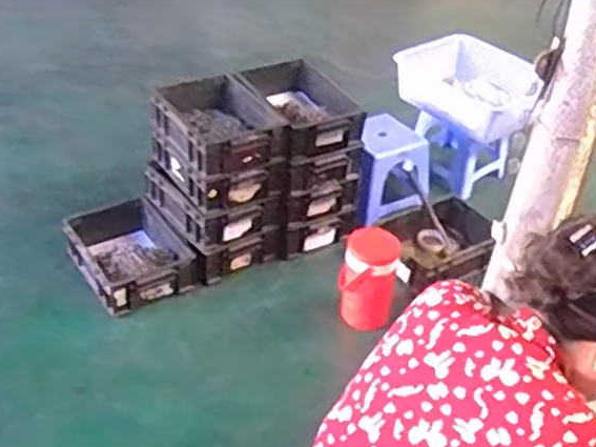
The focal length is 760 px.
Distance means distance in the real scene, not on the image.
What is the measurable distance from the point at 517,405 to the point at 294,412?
873mm

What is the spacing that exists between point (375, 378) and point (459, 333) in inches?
5.50

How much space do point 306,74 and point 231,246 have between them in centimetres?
59.2

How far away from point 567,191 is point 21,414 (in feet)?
4.181

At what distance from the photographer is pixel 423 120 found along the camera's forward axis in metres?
2.761

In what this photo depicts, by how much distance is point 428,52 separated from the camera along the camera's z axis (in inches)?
111.22

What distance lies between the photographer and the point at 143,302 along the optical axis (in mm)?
2078

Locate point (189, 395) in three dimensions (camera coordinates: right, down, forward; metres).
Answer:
(-0.257, 0.410, 1.827)

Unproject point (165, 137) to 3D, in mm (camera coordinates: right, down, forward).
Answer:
(-365, -239, 2110)

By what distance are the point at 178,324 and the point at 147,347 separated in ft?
0.387

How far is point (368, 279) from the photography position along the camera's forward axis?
1.964 m

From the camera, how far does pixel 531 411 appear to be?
3.211 ft

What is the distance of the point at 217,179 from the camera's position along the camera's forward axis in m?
2.025

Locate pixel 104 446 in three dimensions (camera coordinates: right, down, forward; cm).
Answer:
(-42.4, 48.9, 169.3)

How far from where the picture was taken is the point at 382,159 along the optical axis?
2385 mm

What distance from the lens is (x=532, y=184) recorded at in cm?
164.0

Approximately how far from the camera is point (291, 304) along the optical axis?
215.3 centimetres

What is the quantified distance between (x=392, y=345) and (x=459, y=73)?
6.451 feet
